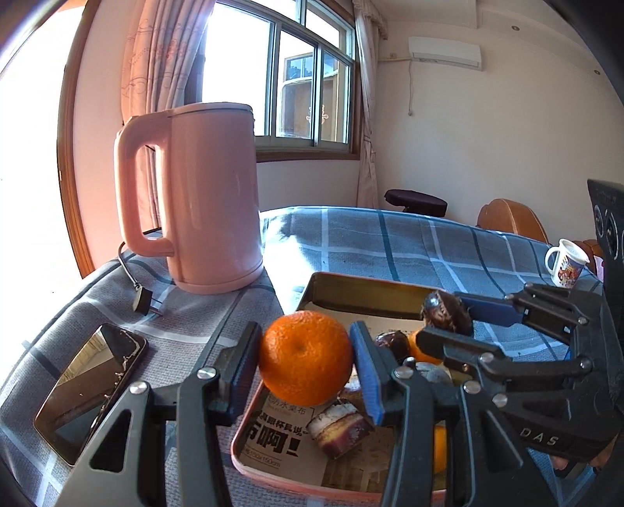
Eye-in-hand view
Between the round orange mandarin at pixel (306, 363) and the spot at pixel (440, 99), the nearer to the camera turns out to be the round orange mandarin at pixel (306, 363).
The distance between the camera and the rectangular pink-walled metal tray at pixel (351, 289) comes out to 25 centimetres.
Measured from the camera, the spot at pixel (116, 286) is 23 centimetres away.
